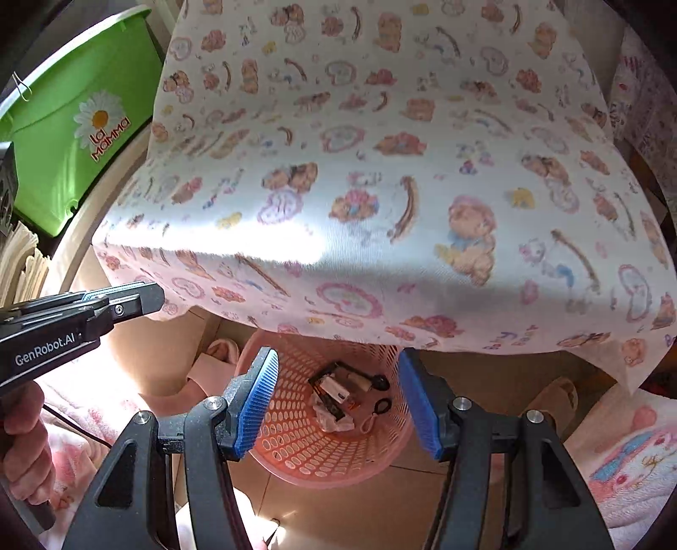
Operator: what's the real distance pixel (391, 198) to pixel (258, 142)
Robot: 0.136 metres.
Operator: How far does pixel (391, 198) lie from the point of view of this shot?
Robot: 0.125 metres.
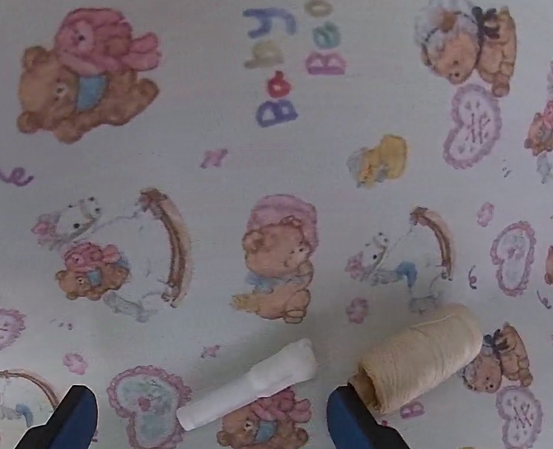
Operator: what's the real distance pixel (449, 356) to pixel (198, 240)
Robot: 0.093 metres.
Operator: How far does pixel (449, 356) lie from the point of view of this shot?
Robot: 0.111 metres.
